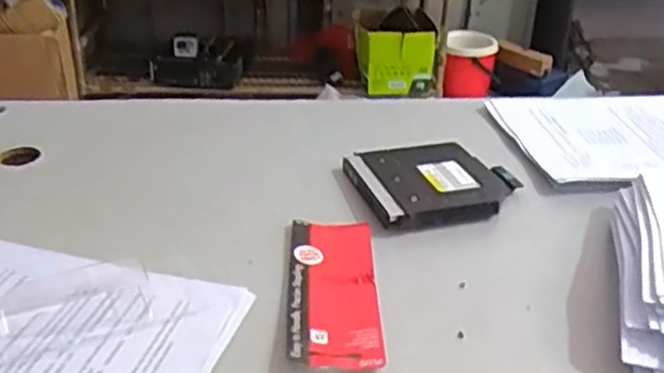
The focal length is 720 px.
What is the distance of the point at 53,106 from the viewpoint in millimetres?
927

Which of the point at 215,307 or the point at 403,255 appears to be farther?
the point at 403,255

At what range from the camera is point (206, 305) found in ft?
1.846

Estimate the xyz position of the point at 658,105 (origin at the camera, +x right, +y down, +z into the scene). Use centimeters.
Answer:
(42.0, -10.5, 92.1)

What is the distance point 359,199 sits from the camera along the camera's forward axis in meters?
0.697

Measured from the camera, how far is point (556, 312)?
564mm

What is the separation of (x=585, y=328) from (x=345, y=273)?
19.0 cm

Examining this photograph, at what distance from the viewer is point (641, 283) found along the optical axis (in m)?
0.511

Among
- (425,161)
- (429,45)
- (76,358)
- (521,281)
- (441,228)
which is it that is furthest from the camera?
(429,45)

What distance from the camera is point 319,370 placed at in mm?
502

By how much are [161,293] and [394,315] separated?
184 mm

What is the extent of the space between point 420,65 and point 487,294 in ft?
6.854

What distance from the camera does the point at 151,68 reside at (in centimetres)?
283.8

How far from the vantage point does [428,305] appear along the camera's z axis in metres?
0.560

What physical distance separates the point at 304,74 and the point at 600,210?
2.207m

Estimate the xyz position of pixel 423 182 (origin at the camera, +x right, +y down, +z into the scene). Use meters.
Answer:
(0.089, -0.004, 0.697)

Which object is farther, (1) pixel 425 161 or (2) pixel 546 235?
(1) pixel 425 161

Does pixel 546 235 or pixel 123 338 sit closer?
pixel 123 338

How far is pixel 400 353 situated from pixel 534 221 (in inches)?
8.98

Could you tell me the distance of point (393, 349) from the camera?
520 mm

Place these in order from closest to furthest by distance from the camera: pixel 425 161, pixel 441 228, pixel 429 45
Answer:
pixel 441 228
pixel 425 161
pixel 429 45

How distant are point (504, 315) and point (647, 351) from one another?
4.18 inches

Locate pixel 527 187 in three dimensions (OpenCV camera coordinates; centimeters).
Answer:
(19.6, 0.1, 72.0)
